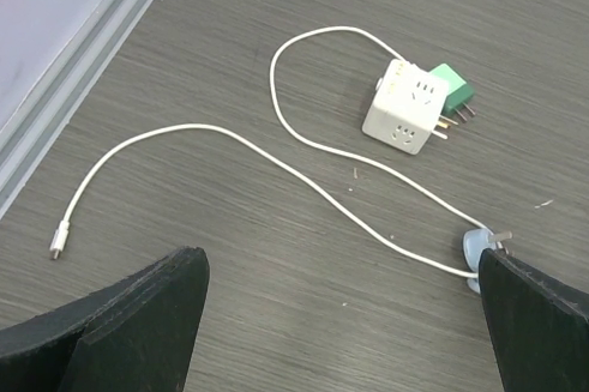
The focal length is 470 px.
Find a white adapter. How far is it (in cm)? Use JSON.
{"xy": [404, 113], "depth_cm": 39.5}
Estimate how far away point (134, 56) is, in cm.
42.7
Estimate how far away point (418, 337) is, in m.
0.38
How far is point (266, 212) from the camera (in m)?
0.39
